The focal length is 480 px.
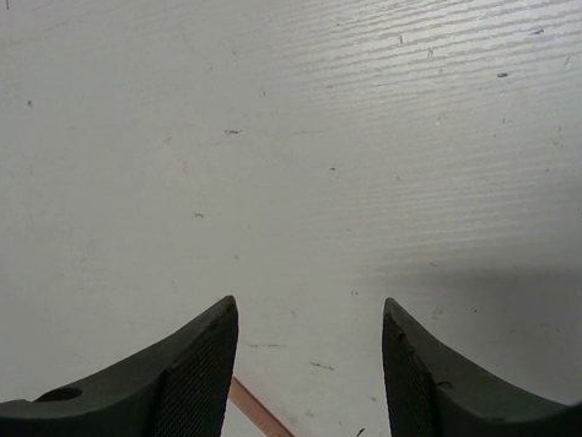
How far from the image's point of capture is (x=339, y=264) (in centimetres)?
27.8

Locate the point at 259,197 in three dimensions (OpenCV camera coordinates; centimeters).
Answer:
(-1.8, -1.3, 29.5)

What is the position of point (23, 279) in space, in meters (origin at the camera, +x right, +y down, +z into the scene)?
(-0.232, 0.054, 0.432)

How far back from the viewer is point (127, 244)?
1.179 ft

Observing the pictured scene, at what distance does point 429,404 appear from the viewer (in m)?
0.080

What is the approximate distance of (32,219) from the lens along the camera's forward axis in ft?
1.333

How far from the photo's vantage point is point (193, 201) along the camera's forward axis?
1.051 ft

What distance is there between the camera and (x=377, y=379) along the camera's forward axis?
283 mm

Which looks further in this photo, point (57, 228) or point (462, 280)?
point (57, 228)

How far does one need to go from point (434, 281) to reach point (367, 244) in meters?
0.042

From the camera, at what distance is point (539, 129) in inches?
8.40

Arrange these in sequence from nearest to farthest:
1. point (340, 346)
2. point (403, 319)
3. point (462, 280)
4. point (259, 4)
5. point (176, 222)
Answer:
point (403, 319) → point (462, 280) → point (259, 4) → point (340, 346) → point (176, 222)

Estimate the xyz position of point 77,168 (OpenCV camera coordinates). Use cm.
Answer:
(-15.5, -3.6, 36.6)

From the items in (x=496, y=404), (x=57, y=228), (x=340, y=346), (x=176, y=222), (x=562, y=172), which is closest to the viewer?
(x=496, y=404)

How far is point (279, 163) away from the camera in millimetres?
283

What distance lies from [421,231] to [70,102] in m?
0.260

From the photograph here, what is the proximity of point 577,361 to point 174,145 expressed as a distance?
0.866 feet

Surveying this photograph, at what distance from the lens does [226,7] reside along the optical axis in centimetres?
27.8

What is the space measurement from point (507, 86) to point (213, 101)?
0.543 ft

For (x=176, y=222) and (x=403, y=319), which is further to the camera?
(x=176, y=222)

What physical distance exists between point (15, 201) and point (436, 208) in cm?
34.3

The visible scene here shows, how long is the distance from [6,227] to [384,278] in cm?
33.5

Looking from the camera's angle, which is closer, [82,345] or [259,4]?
[259,4]
